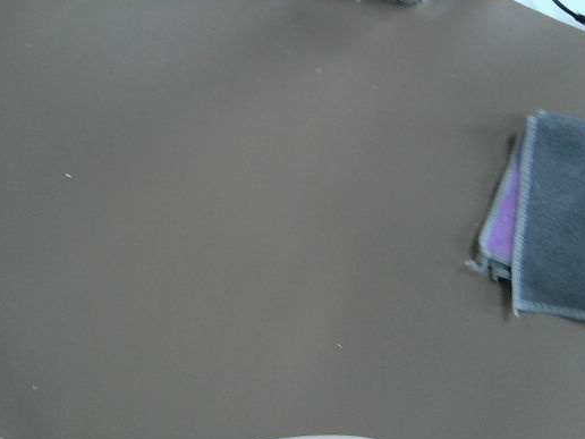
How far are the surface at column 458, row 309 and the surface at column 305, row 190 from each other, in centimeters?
13.9 centimeters

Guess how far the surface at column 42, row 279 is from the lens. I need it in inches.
17.2 inches

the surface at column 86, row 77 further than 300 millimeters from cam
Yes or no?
yes

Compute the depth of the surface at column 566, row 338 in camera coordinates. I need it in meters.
0.336 meters

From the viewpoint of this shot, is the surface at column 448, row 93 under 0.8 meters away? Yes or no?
yes

